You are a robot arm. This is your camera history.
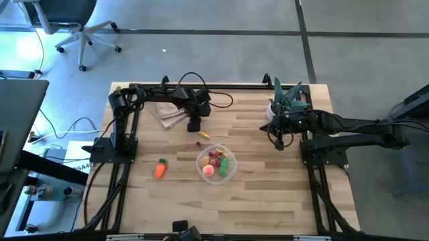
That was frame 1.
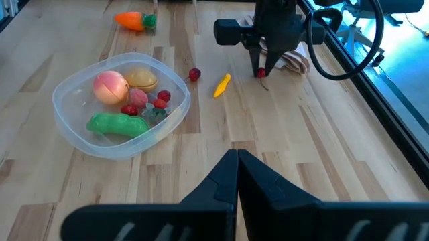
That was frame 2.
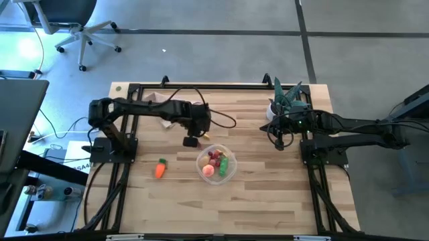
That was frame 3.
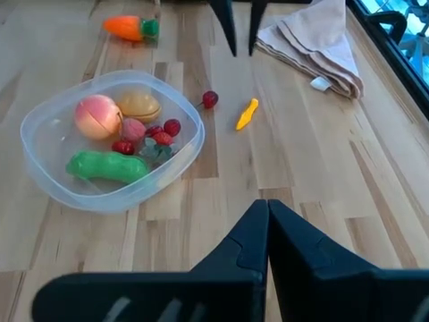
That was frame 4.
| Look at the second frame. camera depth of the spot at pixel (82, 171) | 11.2 inches |
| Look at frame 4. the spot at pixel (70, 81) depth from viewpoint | 17.3 inches |
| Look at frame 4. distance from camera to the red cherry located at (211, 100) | 15.8 inches |
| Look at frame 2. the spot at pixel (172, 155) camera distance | 12.2 inches |
